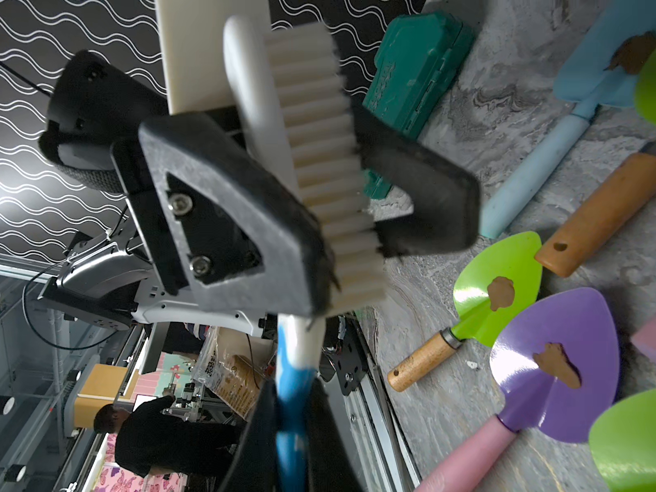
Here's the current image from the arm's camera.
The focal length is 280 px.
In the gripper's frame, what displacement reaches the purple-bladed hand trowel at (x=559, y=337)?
Right by 18.5 centimeters, then down by 5.7 centimeters, then forward by 8.6 centimeters.
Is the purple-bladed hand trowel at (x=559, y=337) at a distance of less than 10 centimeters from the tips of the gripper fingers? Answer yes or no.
No.
